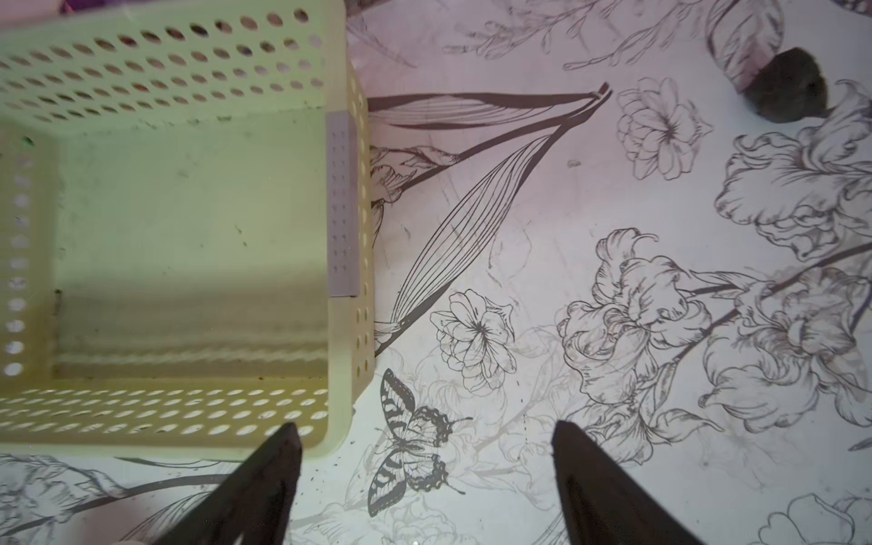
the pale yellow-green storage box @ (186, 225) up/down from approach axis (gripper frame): Up 0.009 m.
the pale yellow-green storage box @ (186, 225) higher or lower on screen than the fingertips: Higher.
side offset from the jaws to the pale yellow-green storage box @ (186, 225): Left 0.190 m.
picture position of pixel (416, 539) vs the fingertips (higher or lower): Lower.
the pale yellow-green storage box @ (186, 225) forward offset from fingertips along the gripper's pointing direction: 0.163 m.
